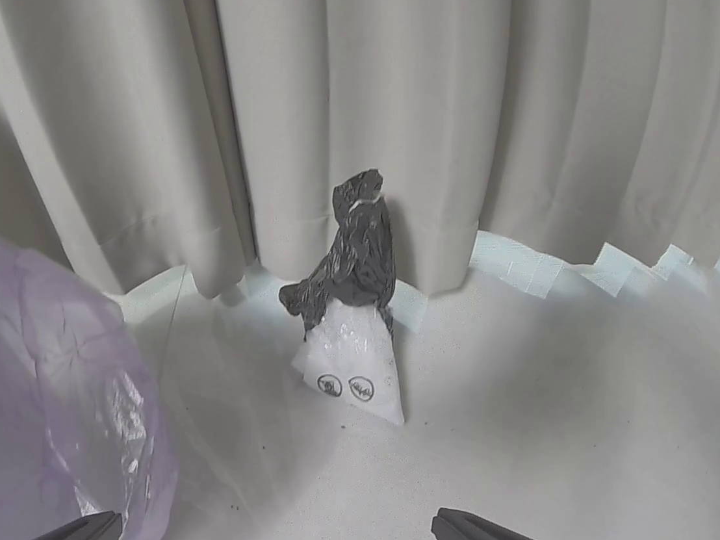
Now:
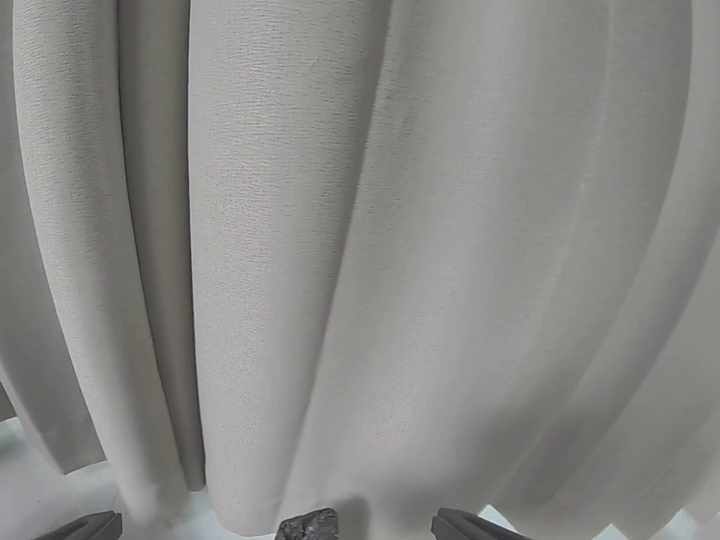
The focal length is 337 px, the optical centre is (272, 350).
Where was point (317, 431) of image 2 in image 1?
[340, 119]
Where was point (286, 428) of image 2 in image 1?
[316, 116]
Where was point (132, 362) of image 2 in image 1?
[191, 89]
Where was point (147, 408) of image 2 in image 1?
[205, 136]
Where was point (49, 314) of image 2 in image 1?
[100, 119]
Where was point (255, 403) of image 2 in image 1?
[289, 96]
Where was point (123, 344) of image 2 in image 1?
[184, 72]
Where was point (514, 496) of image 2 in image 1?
[522, 208]
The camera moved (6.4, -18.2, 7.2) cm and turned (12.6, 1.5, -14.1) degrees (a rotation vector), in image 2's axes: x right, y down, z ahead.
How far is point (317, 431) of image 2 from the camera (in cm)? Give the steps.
Same point in image 1: (340, 119)
Lens distortion: too large to triangulate
Estimated depth ≈ 23.1 cm
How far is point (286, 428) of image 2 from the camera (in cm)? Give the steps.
Same point in image 1: (316, 116)
Lens distortion: too large to triangulate
Estimated depth ≈ 22.5 cm
